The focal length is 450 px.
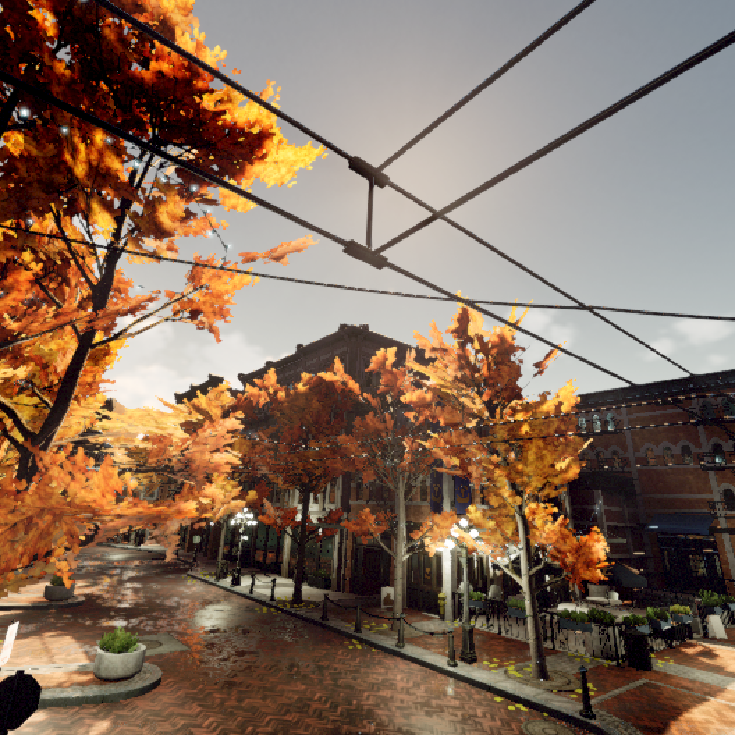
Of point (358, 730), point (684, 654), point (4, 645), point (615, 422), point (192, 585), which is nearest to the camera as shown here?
point (4, 645)

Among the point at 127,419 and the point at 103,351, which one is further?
the point at 103,351

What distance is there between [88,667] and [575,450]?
13142 mm

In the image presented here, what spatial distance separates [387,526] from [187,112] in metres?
16.4

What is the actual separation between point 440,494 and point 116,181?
1720 cm

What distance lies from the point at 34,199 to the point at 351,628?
15.9 meters

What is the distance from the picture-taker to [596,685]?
39.0ft

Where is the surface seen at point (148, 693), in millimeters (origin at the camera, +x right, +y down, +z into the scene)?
(-4744, 6987, 9988)

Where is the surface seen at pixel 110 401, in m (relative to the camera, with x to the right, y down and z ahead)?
(-28.70, 3.65, 49.33)

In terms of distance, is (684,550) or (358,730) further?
(684,550)

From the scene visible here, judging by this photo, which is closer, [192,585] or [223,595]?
[223,595]

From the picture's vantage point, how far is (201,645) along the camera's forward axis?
44.7 ft

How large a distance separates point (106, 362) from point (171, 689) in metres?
7.43

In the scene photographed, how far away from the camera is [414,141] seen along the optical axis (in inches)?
88.6

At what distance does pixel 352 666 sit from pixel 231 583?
1233 centimetres

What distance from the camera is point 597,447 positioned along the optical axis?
1238 inches

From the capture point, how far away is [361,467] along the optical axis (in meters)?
17.8

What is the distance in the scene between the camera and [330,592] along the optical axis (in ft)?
75.3

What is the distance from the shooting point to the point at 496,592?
19.1 metres

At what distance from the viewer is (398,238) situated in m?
2.16

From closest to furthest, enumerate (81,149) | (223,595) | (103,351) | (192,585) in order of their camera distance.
(81,149) < (103,351) < (223,595) < (192,585)

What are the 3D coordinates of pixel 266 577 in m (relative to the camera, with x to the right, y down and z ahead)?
(-5.97, 12.17, 26.87)

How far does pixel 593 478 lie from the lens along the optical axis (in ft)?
86.9
